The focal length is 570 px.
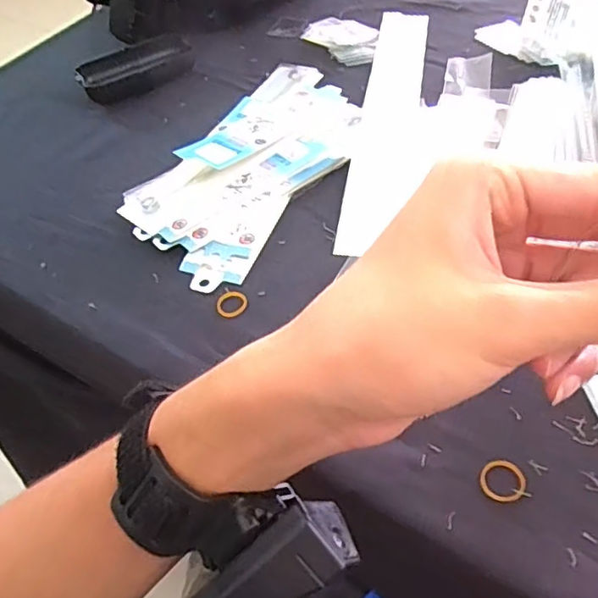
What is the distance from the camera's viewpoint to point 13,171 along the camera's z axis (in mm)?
499

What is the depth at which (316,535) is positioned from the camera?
0.706ft

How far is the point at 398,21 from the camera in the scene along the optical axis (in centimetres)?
60.5

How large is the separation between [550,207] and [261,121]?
0.334 m

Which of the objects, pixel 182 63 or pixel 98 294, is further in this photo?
pixel 182 63

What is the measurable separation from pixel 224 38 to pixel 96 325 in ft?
1.244

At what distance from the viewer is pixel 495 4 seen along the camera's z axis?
621 millimetres

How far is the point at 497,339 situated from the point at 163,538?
0.486 ft

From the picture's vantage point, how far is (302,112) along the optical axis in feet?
1.579

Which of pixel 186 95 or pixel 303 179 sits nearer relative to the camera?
pixel 303 179

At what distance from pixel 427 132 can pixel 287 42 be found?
235mm

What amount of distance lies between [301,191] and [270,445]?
271 mm

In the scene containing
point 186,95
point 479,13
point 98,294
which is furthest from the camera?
point 479,13

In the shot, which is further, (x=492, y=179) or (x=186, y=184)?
(x=186, y=184)

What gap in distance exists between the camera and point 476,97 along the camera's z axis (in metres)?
0.499

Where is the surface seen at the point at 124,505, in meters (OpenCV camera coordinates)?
(-0.069, 0.082, 0.225)

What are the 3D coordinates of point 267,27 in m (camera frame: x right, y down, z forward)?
(-0.035, -0.296, 0.621)

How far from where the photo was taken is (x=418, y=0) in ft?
2.084

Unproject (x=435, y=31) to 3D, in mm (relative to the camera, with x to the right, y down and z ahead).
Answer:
(141, -275, 586)

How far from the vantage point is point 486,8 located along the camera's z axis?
0.615 m

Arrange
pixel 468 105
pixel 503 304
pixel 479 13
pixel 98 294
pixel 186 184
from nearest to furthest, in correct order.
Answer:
pixel 503 304, pixel 98 294, pixel 186 184, pixel 468 105, pixel 479 13

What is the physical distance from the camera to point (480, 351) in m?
0.164

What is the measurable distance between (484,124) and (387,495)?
1.065 ft
